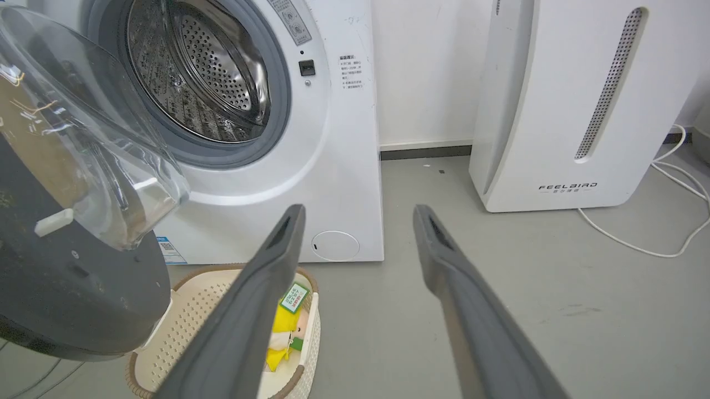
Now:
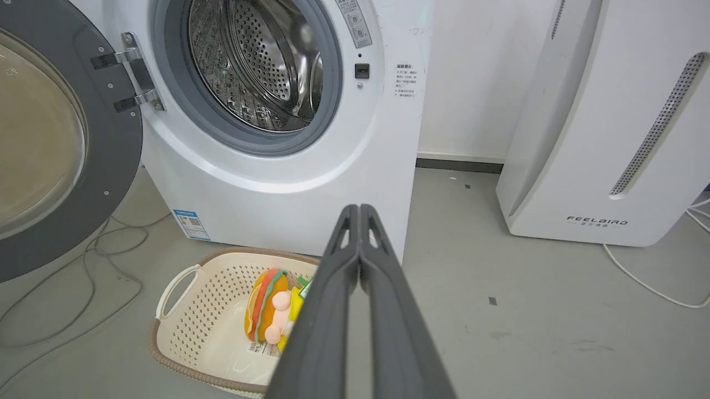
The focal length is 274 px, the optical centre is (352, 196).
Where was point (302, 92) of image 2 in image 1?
[262, 100]
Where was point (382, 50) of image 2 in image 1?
[322, 44]
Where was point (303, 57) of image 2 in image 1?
[257, 65]
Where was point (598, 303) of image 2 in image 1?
[580, 267]
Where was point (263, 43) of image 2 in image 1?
[215, 55]
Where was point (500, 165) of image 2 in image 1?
[469, 146]
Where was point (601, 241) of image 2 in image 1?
[576, 206]
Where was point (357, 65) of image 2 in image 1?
[301, 63]
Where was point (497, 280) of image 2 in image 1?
[480, 259]
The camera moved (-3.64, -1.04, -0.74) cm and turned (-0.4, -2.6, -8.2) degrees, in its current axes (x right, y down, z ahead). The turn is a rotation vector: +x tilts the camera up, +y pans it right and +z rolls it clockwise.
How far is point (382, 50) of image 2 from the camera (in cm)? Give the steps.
In image 1: (322, 44)
Lens distortion: small
Without the rotation = (322, 44) rotated by (0.4, 2.6, 8.2) degrees = (357, 40)
Shift in x = 357 - 382 = -25 px
Pixels from centre = 357 - 352 = 5 px
Depth = (focal length * move right - pixels from centre * move ahead) / shift = (274 * (-3.64) - 5 * (-0.74)) / (-25) = (-997.36 - (-3.7)) / (-25) = -993.66 / (-25) = 39.7 cm
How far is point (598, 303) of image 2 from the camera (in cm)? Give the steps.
In image 1: (580, 267)
Lens distortion: too large to triangulate
Depth by eye ≈ 60.1 cm
